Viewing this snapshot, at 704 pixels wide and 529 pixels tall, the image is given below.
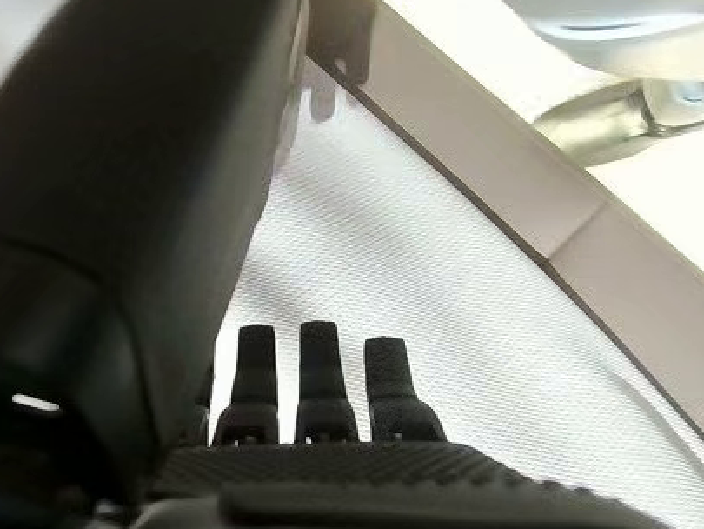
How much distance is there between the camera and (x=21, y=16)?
0.361m

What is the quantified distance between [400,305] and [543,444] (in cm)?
11.8

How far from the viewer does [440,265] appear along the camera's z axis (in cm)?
38.8

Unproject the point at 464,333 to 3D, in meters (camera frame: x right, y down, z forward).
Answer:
(0.072, 0.046, 0.363)

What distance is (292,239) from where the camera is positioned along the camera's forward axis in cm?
35.5

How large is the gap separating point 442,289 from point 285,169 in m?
0.139

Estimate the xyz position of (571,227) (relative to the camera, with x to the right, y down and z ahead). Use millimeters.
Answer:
(157, -26, 431)

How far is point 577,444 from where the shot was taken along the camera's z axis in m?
0.348

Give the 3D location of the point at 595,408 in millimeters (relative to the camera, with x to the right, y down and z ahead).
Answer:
(153, 94, 369)

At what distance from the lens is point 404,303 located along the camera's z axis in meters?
0.359

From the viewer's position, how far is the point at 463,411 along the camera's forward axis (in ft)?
1.088

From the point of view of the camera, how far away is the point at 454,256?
0.396 meters

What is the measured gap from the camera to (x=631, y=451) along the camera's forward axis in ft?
1.179

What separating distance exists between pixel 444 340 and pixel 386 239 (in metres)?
0.081

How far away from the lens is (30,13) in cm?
36.3
